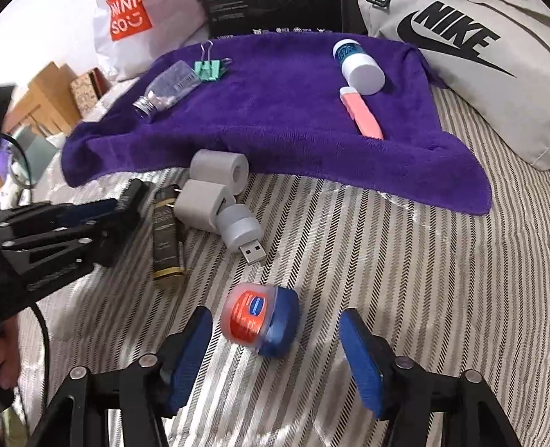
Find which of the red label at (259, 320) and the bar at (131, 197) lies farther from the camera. The bar.
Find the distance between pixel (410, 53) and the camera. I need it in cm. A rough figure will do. 20 cm.
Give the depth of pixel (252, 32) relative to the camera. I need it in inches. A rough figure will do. 12 in.
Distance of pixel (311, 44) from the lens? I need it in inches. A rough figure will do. 10 in.
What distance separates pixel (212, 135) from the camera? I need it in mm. 161 mm.
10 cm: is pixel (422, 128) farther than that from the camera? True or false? True.
